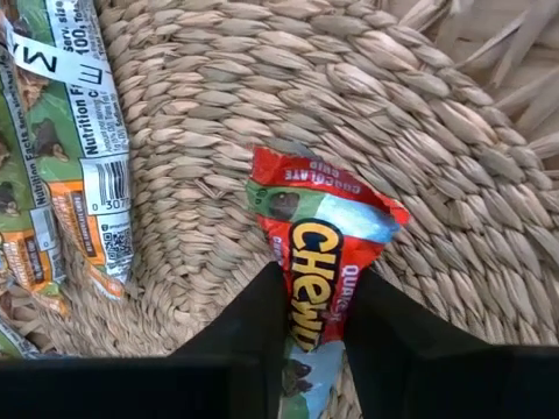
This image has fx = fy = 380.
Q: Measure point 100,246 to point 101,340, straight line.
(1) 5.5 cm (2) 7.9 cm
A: (2)
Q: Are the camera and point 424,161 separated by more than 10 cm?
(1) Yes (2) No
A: (2)
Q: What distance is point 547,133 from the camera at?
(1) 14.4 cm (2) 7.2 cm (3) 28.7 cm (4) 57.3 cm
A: (2)
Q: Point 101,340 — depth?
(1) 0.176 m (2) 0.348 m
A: (1)
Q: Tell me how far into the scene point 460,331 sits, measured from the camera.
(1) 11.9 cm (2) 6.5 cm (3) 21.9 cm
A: (2)
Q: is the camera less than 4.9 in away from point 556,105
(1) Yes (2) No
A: (1)
